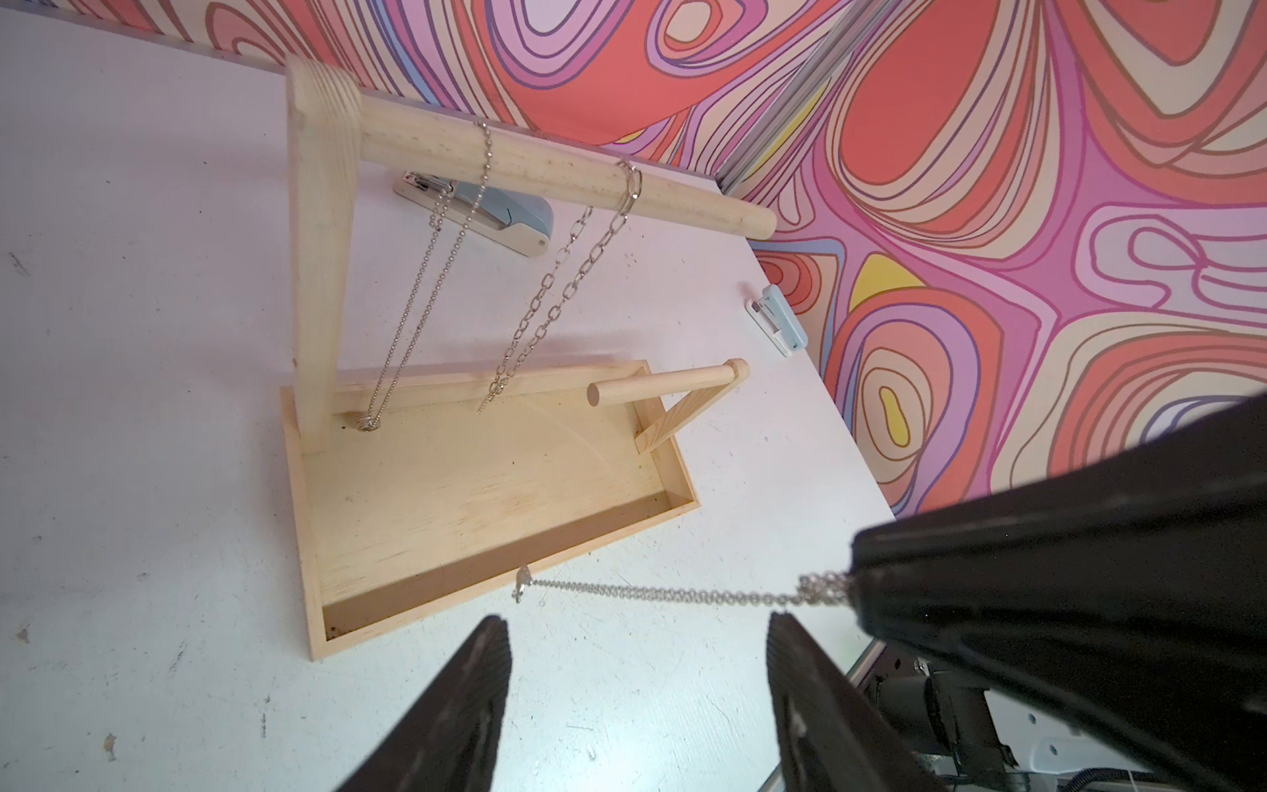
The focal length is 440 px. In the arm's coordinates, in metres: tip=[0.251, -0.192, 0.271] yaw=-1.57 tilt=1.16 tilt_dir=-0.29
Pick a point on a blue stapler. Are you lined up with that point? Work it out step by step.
Blue stapler: pixel (512, 218)
Spot straight below the gripper: (403, 690)
Error right in the picture ≈ -0.008 m, ignoring height (the point only appears right of the landing spot because of the viewpoint)
Error up in the picture ≈ 0.378 m
Picture right, in the arm's axes = (cos(yaw), sin(yaw)) = (cos(-1.57), sin(-1.57)) = (0.001, -1.000)
Picture up, in the arm's axes = (-sin(yaw), cos(yaw)) = (1.000, 0.001)
Move = error right × picture right + error up × picture up = -0.008 × (0.001, -1.000) + 0.378 × (1.000, 0.001) = (0.378, 0.008) m
Target = tip + move = (0.251, -0.192) + (0.378, 0.008) = (0.629, -0.184) m
Length of the move = √(0.378² + 0.008²) = 0.378 m
Lined up (within 0.02 m)? 0.378 ≥ 0.02, so no
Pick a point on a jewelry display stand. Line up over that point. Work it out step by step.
Jewelry display stand: pixel (455, 496)
Spot straight below the gripper: (403, 690)
Error right in the picture ≈ 0.005 m
Error up in the picture ≈ 0.116 m
Picture right, in the arm's axes = (cos(yaw), sin(yaw)) = (cos(-1.57), sin(-1.57)) = (0.001, -1.000)
Picture up, in the arm's axes = (-sin(yaw), cos(yaw)) = (1.000, 0.001)
Move = error right × picture right + error up × picture up = 0.005 × (0.001, -1.000) + 0.116 × (1.000, 0.001) = (0.116, -0.005) m
Target = tip + move = (0.251, -0.192) + (0.116, -0.005) = (0.367, -0.197) m
Length of the move = √(0.116² + (-0.005)²) = 0.116 m
Lined up before moving (within 0.02 m)? 0.116 ≥ 0.02, so no
